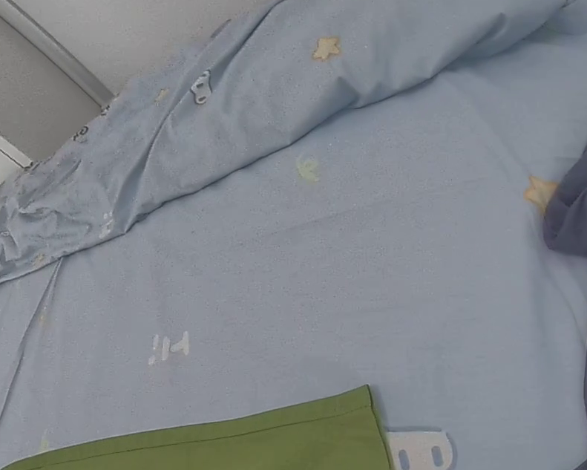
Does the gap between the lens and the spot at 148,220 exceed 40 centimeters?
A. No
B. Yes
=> B
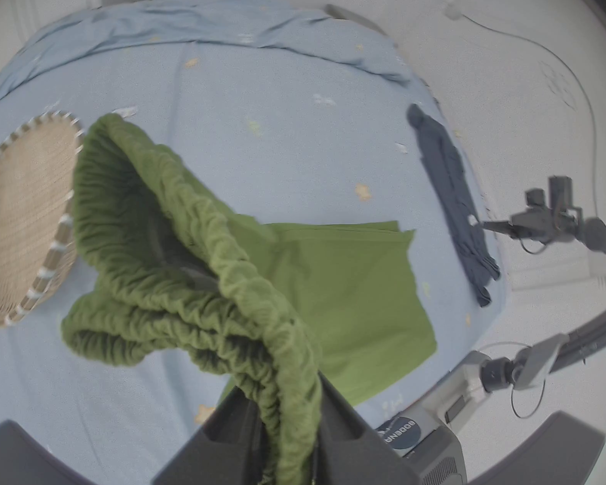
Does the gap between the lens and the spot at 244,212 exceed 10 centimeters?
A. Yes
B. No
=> A
